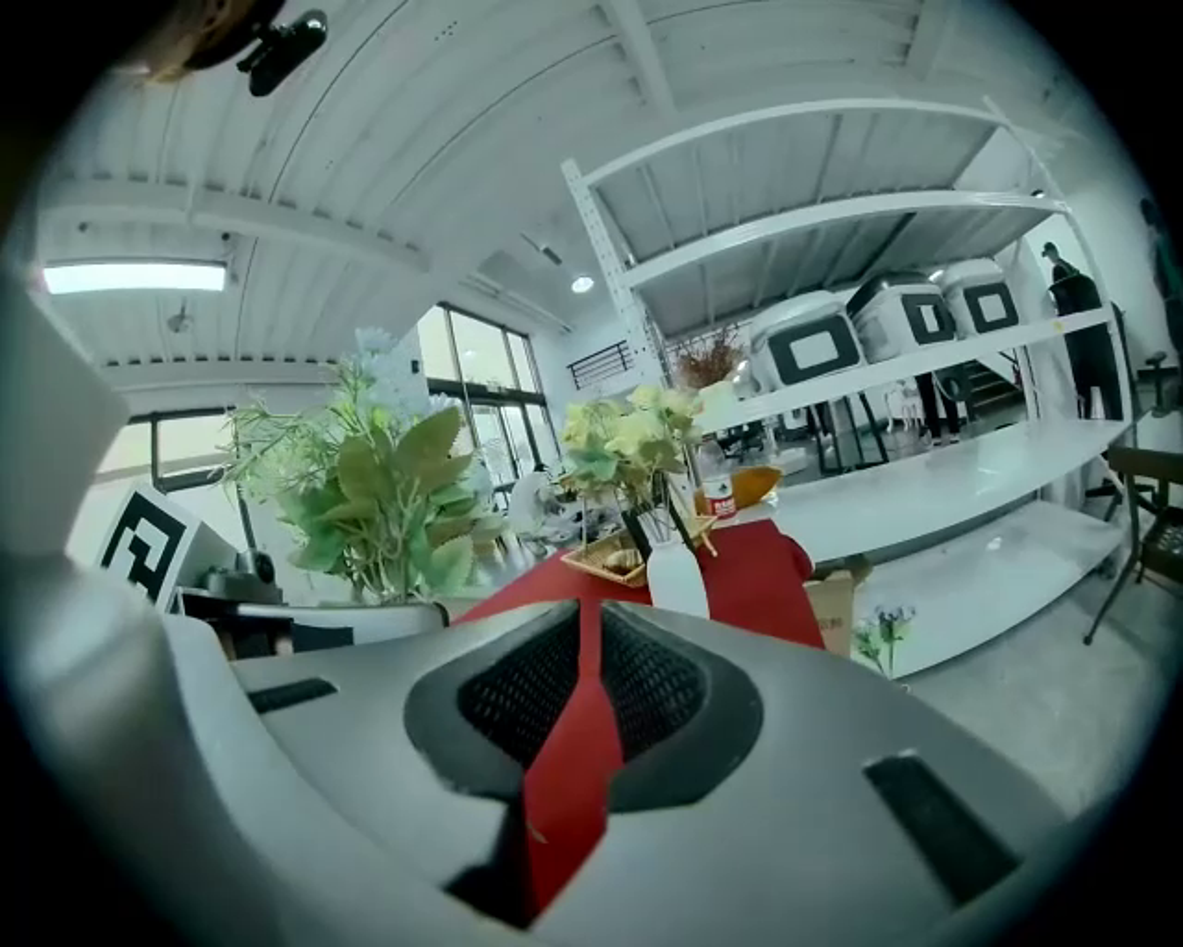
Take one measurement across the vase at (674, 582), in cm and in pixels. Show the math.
True span ~ 5.7 cm
Opposite edges: (650, 587), (701, 577)
Apparent span = sqrt((701 - 650)**2 + (587 - 577)**2) = 52 px
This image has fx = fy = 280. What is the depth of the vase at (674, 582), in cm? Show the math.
Distance from the camera = focal length * true span / apparent span = 280 * 5.7 / 52 = 30.7 cm
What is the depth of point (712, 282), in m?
0.729
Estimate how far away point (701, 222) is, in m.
0.933
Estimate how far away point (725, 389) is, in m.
0.723
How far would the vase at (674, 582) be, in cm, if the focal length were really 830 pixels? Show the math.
Distance from the camera = focal length * true span / apparent span = 830 * 5.7 / 52 = 91.0 cm
